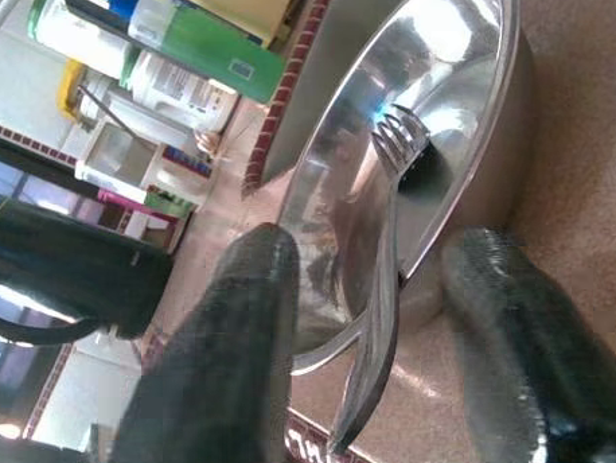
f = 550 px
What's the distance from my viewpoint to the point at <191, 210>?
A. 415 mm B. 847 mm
B
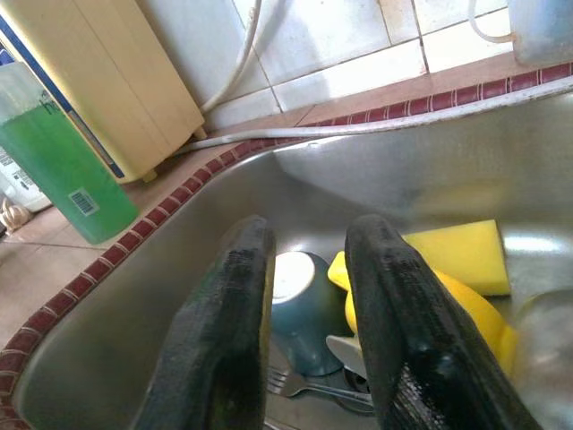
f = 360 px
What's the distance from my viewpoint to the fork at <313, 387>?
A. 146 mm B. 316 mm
B
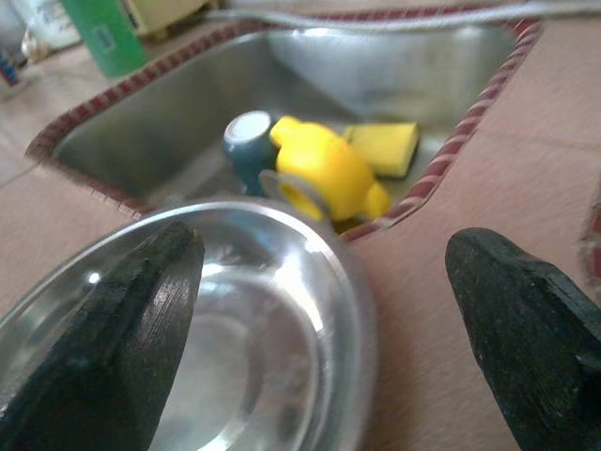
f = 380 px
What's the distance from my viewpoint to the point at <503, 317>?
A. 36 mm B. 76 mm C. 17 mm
B
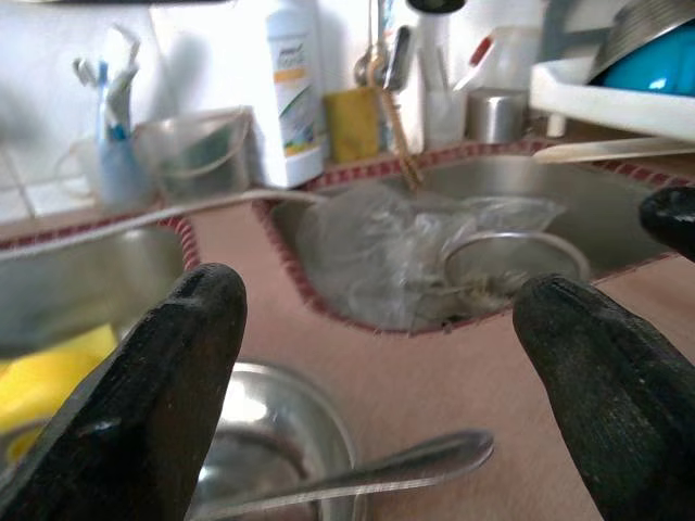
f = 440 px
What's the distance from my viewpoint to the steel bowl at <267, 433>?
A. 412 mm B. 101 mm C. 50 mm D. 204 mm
D
